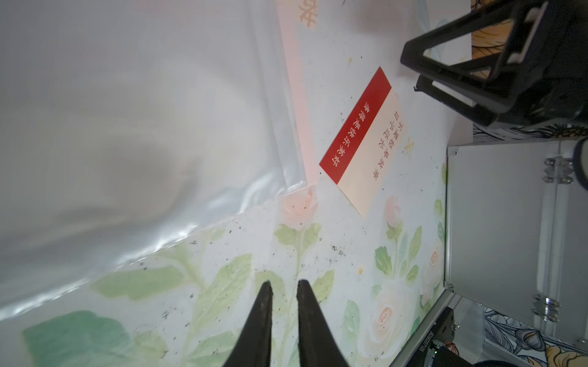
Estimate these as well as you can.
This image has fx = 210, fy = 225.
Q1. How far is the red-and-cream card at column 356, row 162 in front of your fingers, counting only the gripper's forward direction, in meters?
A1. The red-and-cream card at column 356, row 162: 0.151 m.

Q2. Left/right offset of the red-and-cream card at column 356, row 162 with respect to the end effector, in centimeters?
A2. Just about 7.7 cm to the right.

